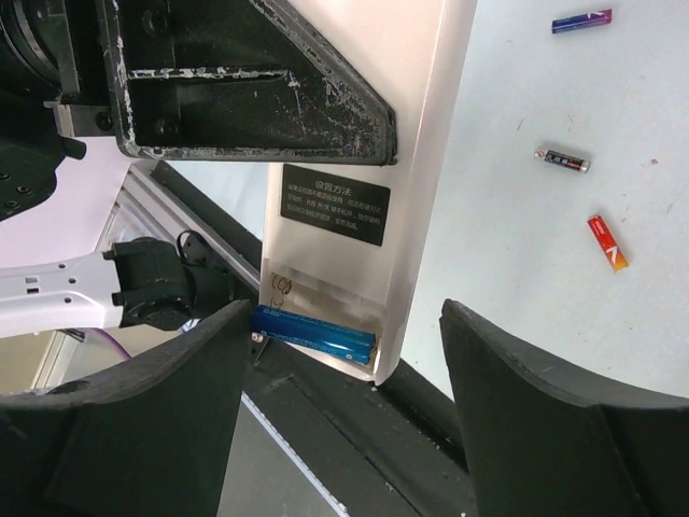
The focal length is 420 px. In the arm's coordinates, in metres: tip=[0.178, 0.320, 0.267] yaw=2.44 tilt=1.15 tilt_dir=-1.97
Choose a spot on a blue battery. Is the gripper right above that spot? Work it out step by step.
Blue battery: at (336, 339)
Where the gripper would land: (345, 308)
Error right in the image ~ 0.004 m
Error up in the image ~ -0.011 m
Image right, in the arm's axes = (cos(yaw), sin(yaw)) = (cos(2.44), sin(2.44)) = (-0.764, 0.645)
Image up, in the arm's axes = (-sin(yaw), cos(yaw)) = (-0.645, -0.764)
Move = error right * image right + error up * image up = 0.004 * (-0.764, 0.645) + (-0.011) * (-0.645, -0.764) = (0.004, 0.011) m
Target = tip + move = (0.178, 0.320) + (0.004, 0.011) = (0.182, 0.331) m
Distance to move = sqrt(0.004**2 + 0.011**2) = 0.012 m
Lined up (within 0.02 m)? 0.012 < 0.02, so yes
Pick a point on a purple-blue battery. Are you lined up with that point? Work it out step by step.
Purple-blue battery: at (596, 18)
Where the gripper would land: (345, 308)
Error right in the image ~ 0.086 m
Error up in the image ~ 0.235 m
Image right, in the arm's axes = (cos(yaw), sin(yaw)) = (cos(2.44), sin(2.44)) = (-0.764, 0.645)
Image up, in the arm's axes = (-sin(yaw), cos(yaw)) = (-0.645, -0.764)
Move = error right * image right + error up * image up = 0.086 * (-0.764, 0.645) + 0.235 * (-0.645, -0.764) = (-0.217, -0.124) m
Target = tip + move = (0.178, 0.320) + (-0.217, -0.124) = (-0.039, 0.196) m
Distance to move = sqrt((-0.217)**2 + (-0.124)**2) = 0.250 m
Lined up (within 0.02 m)? 0.250 >= 0.02, so no
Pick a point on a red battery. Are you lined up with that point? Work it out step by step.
Red battery: at (599, 228)
Where the gripper would land: (345, 308)
Error right in the image ~ 0.071 m
Error up in the image ~ 0.069 m
Image right, in the arm's axes = (cos(yaw), sin(yaw)) = (cos(2.44), sin(2.44)) = (-0.764, 0.645)
Image up, in the arm's axes = (-sin(yaw), cos(yaw)) = (-0.645, -0.764)
Move = error right * image right + error up * image up = 0.071 * (-0.764, 0.645) + 0.069 * (-0.645, -0.764) = (-0.099, -0.007) m
Target = tip + move = (0.178, 0.320) + (-0.099, -0.007) = (0.079, 0.313) m
Distance to move = sqrt((-0.099)**2 + (-0.007)**2) = 0.099 m
Lined up (within 0.02 m)? 0.099 >= 0.02, so no
